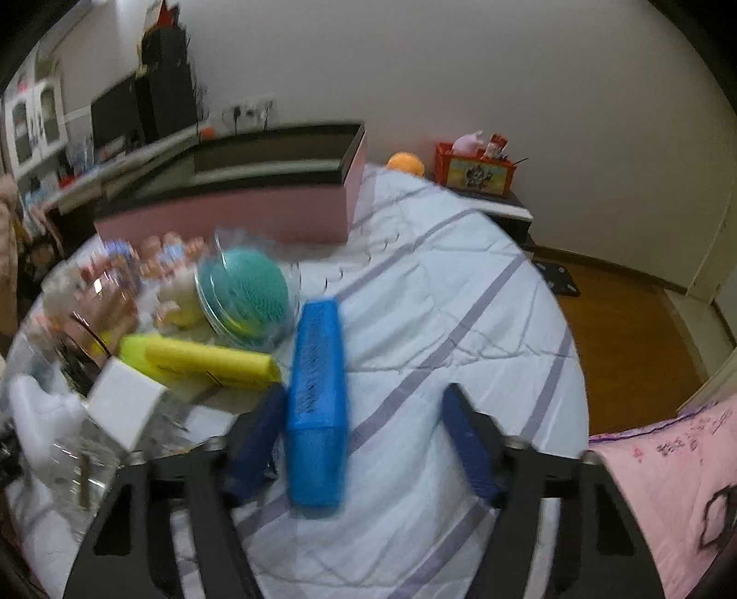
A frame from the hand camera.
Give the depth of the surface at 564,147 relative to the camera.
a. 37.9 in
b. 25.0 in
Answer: a.
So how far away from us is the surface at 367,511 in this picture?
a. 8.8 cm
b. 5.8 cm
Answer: a.
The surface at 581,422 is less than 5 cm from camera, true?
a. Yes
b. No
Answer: b.
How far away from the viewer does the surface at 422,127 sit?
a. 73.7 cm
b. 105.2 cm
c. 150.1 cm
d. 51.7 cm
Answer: b.
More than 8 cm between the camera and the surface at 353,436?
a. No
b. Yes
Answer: b.
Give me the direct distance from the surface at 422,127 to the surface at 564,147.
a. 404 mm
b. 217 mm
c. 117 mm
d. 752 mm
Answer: d.
